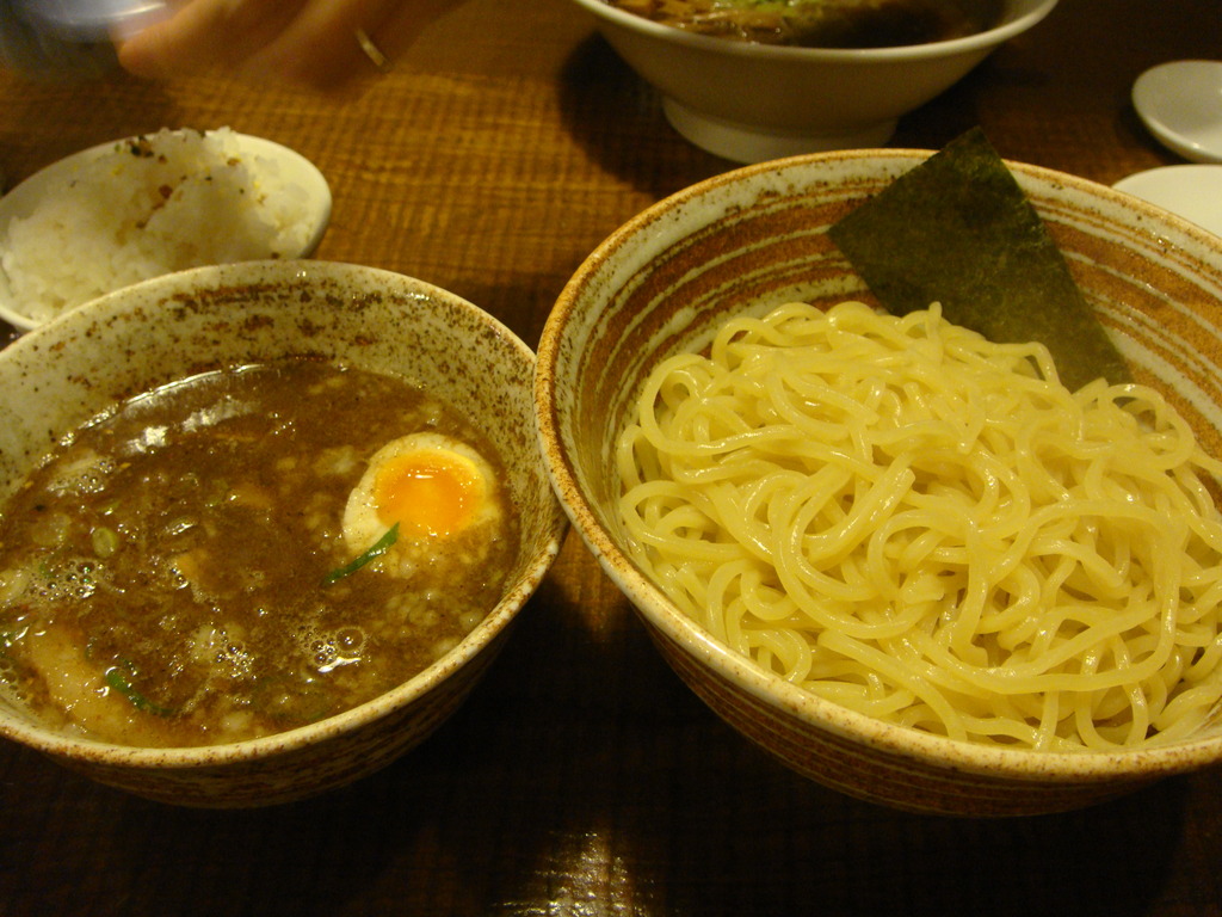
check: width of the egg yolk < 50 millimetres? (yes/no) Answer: yes
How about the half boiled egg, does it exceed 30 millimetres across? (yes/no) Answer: yes
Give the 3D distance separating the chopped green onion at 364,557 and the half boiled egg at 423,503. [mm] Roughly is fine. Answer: 23 millimetres
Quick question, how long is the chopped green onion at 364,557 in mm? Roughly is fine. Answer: 25 millimetres
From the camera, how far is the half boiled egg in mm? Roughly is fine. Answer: 304 millimetres
